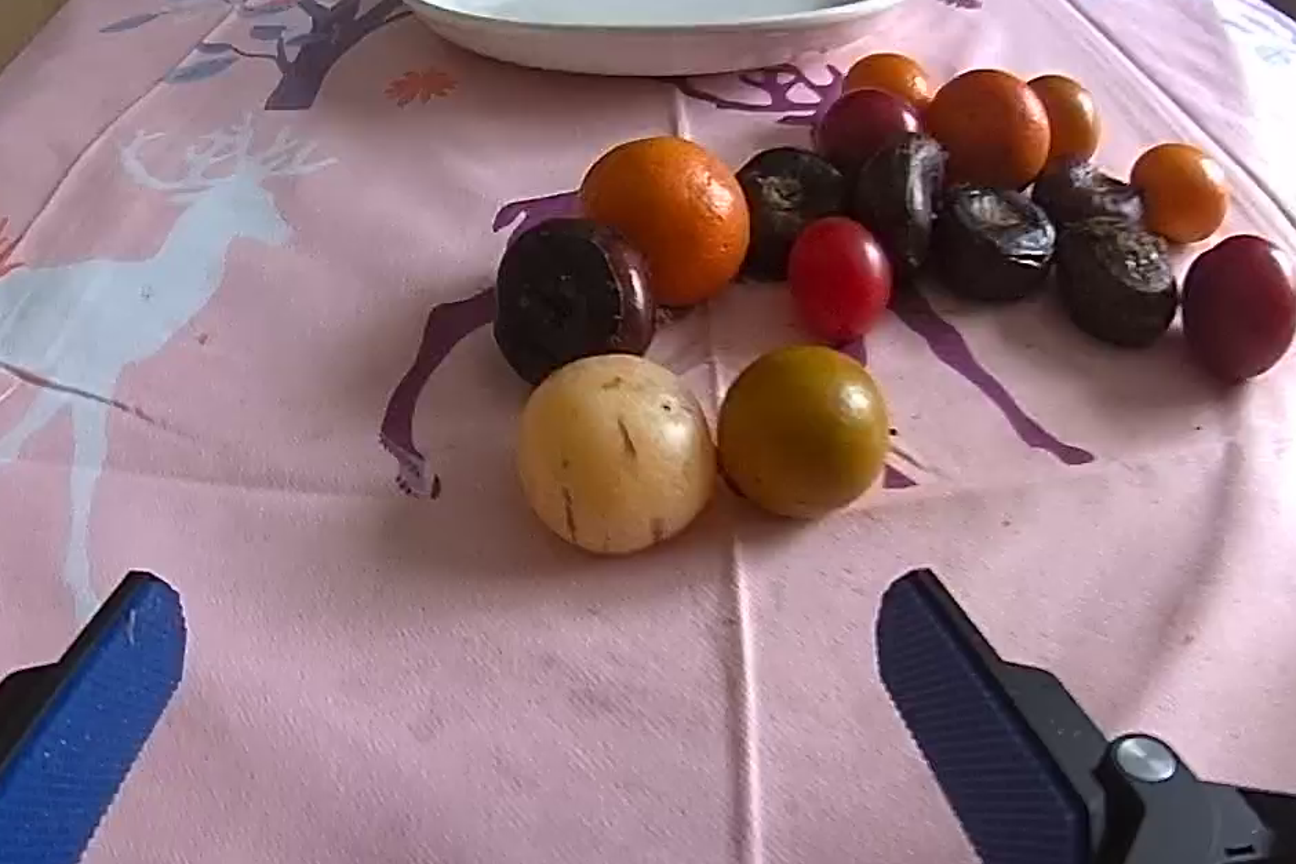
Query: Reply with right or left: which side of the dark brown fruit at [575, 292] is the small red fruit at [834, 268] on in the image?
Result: right
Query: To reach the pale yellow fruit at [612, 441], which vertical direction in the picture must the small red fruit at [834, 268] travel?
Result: down
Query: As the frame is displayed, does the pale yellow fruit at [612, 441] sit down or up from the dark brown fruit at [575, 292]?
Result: down
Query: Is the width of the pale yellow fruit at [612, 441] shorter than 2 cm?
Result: No
